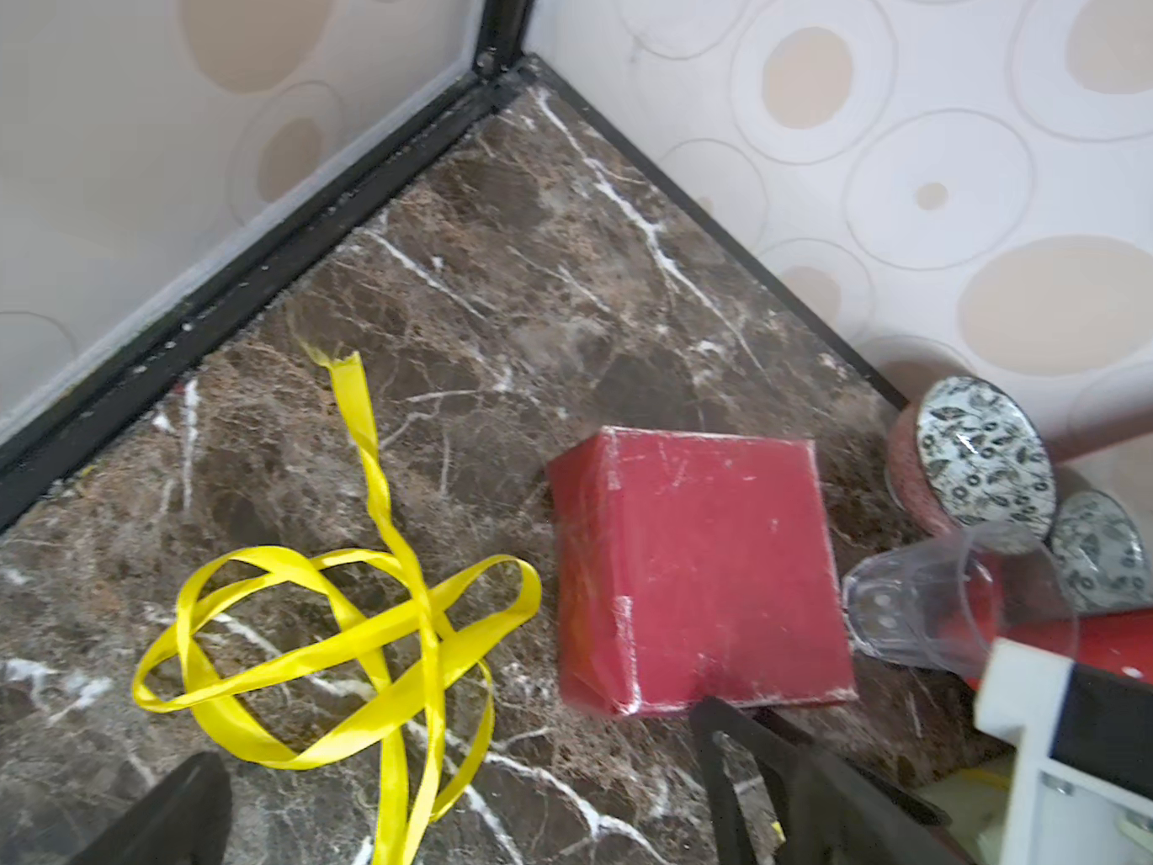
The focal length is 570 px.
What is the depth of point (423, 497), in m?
0.33
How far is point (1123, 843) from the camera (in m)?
0.17
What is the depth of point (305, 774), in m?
0.28
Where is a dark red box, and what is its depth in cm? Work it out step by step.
Pixel: (691, 521)
Edge pixels: (559, 575), (832, 558)
Size in pixels = √((832 - 559)² + (575 - 558)²) = 274 px
Physical size ≈ 14.5 cm
Distance from the camera = focal length · physical size / size in pixels = 570 · 14.5 / 274 = 30.2 cm
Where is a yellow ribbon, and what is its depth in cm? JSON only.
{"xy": [449, 650], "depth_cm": 29.9}
